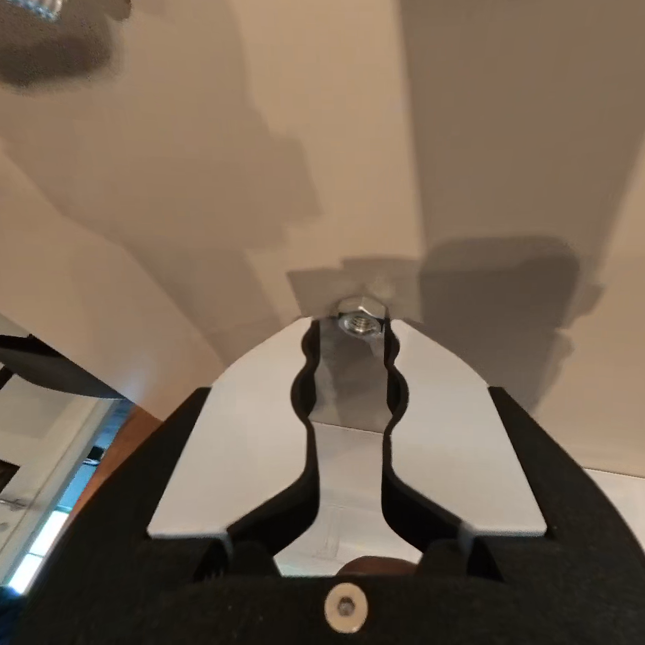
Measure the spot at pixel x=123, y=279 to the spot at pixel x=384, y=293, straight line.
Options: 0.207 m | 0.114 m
0.114 m
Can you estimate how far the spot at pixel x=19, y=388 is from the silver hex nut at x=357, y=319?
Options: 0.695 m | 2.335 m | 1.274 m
2.335 m
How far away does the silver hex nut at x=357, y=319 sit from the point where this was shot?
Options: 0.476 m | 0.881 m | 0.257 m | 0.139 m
0.139 m
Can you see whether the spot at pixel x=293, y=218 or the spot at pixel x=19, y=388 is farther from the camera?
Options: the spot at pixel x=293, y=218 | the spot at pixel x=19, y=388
the spot at pixel x=19, y=388
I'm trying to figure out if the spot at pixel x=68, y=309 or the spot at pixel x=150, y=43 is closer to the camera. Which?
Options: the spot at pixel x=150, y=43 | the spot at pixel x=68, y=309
the spot at pixel x=150, y=43
